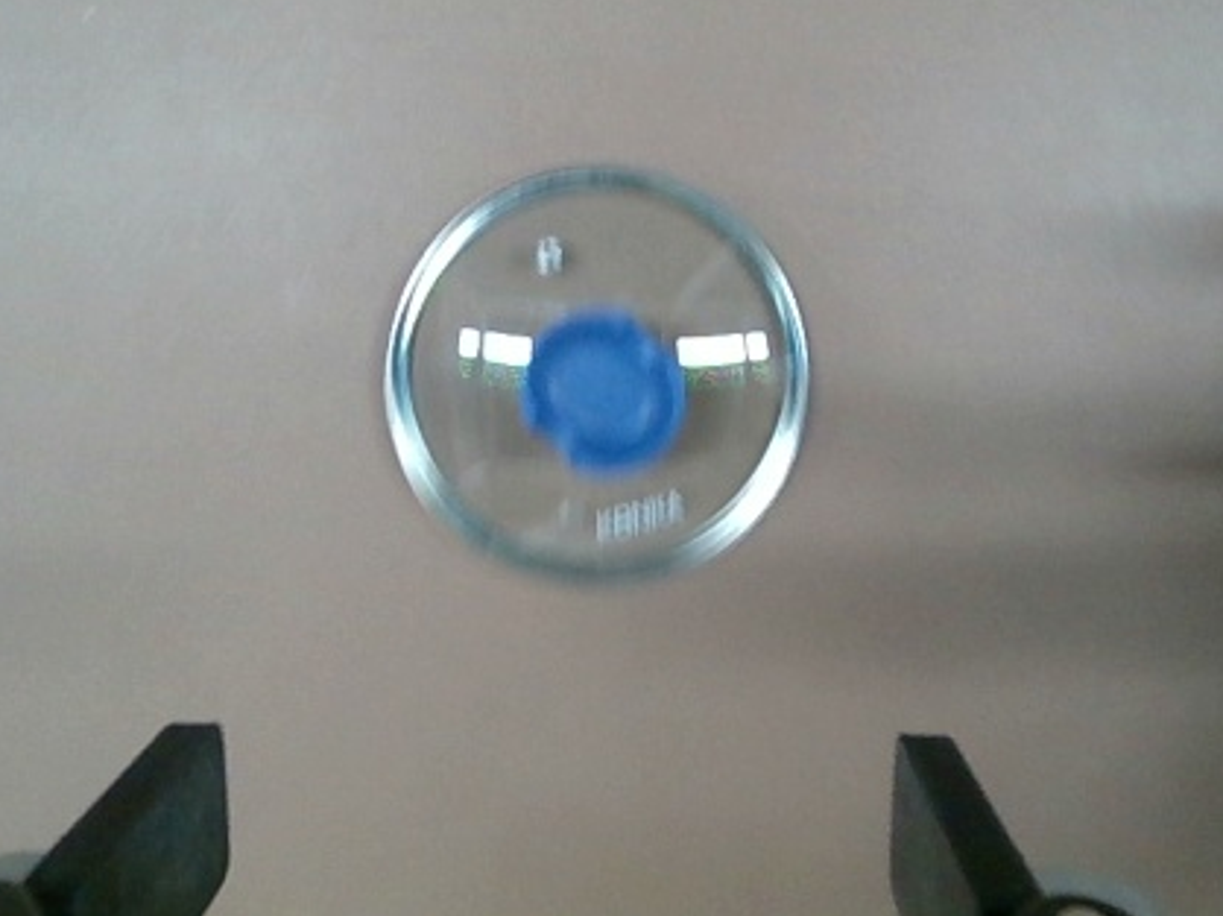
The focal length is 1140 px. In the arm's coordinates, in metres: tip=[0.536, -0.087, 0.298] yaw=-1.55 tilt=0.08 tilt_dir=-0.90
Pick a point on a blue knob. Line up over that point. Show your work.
Blue knob: at (601, 393)
Where the gripper would land: (561, 490)
Gap right in the image ≈ 0.016 m
Gap up in the image ≈ 0.043 m
Image right, in the arm's axes = (cos(yaw), sin(yaw)) = (cos(-1.55), sin(-1.55)) = (0.021, -1.000)
Image up, in the arm's axes = (-sin(yaw), cos(yaw)) = (1.000, 0.021)
Move = gap right × image right + gap up × image up = 0.016 × (0.021, -1.000) + 0.043 × (1.000, 0.021) = (0.043, -0.015) m
New position = tip + move = (0.536, -0.087) + (0.043, -0.015) = (0.579, -0.102) m
Distance to move = √(0.043² + (-0.015)²) = 0.046 m
Lined up already (within 0.02 m)? 0.046 ≥ 0.02, so no
